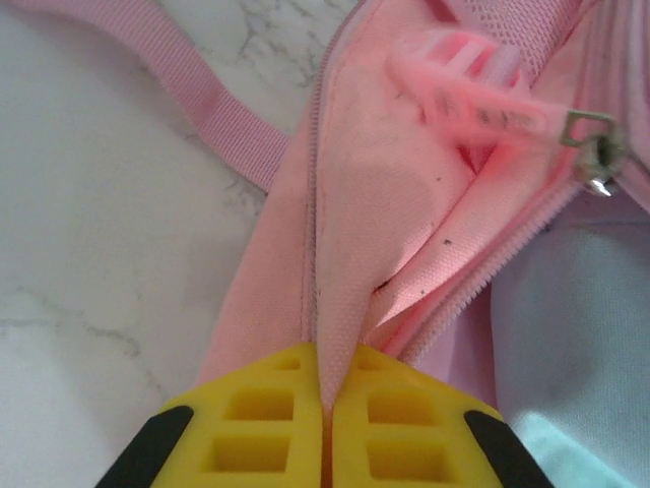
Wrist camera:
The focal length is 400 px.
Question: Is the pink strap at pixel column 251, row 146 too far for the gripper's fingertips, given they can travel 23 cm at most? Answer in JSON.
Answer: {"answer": false}

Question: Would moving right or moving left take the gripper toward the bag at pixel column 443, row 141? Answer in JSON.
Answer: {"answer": "right"}

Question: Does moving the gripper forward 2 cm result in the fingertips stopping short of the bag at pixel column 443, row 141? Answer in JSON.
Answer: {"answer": true}

